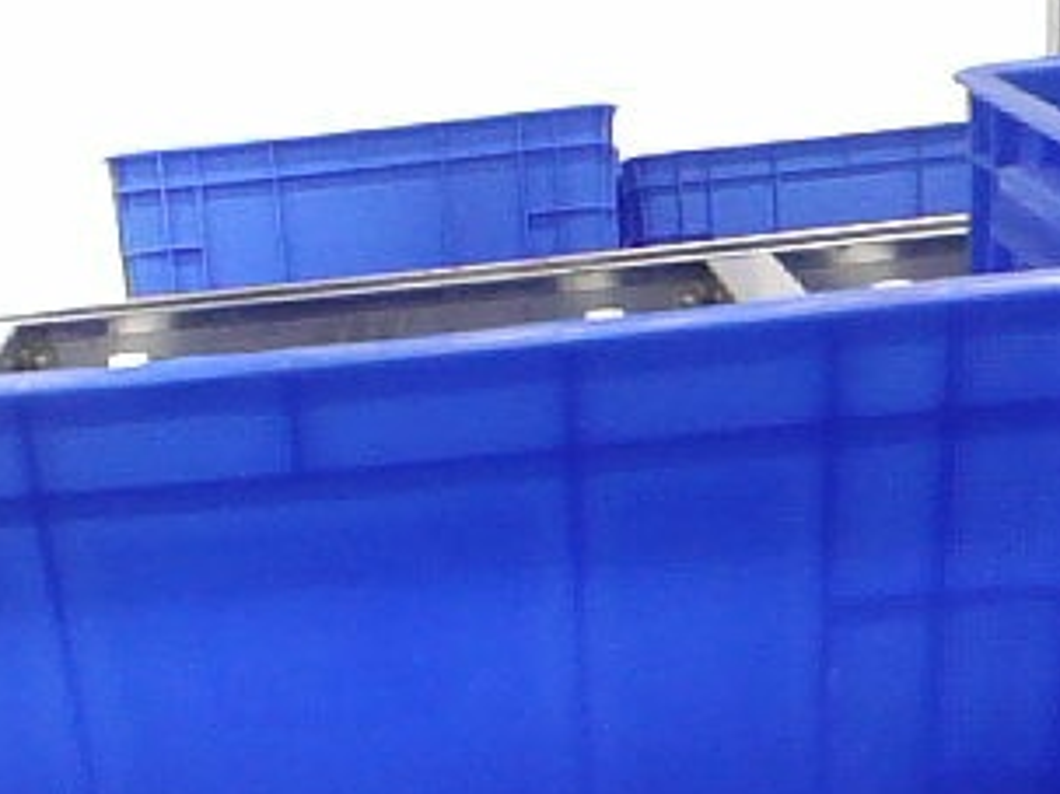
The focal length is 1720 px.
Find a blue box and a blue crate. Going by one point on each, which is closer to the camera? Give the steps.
Blue box: pixel (848, 722), depth ≈ 46.7 cm
Blue crate: pixel (516, 187), depth ≈ 147.4 cm
Depths: 46.7 < 147.4
Closer to the camera: blue box
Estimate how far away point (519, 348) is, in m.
0.43
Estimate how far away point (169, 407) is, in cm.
43.7
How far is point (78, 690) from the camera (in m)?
0.47
